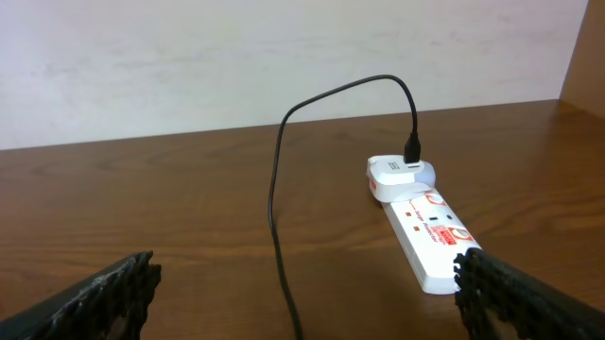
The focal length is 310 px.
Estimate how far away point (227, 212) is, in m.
0.391
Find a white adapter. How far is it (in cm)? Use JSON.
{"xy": [433, 235], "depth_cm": 28.6}
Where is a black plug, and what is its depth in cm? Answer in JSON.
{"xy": [412, 144], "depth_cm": 33.6}
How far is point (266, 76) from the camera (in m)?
0.572
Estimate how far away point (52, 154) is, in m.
0.604
